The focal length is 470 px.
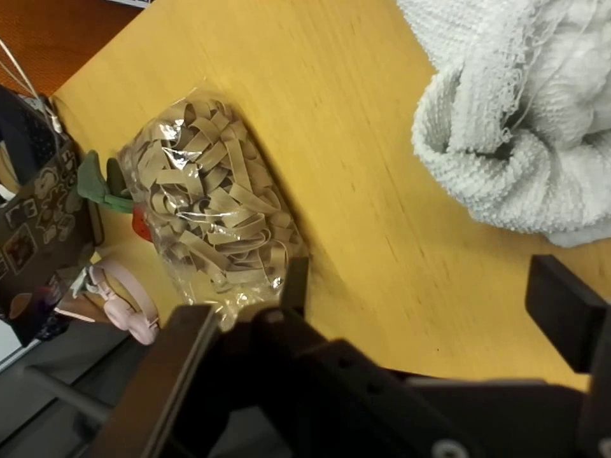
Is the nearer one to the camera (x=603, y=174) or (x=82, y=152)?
(x=603, y=174)

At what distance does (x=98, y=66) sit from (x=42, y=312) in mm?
460

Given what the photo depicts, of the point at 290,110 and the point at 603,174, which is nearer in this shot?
the point at 603,174

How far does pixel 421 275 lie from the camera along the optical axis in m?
0.421

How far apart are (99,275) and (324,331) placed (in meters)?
0.591

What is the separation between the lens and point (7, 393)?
148.1 cm

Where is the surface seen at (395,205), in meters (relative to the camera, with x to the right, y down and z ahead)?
(0.077, -0.020, 0.395)

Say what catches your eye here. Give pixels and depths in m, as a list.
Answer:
- towel (569, 126): 0.214 m

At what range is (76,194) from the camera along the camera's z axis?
764mm

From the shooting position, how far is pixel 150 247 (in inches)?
30.62

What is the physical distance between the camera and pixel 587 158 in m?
0.225

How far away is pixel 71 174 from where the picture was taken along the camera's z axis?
2.375 feet

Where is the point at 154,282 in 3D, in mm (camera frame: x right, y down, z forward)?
(-267, 96, 854)

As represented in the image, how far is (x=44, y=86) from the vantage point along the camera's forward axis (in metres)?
0.713

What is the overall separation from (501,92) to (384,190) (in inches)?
7.41

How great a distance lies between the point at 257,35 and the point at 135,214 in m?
0.272

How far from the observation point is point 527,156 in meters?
0.220

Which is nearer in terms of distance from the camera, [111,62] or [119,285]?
[111,62]
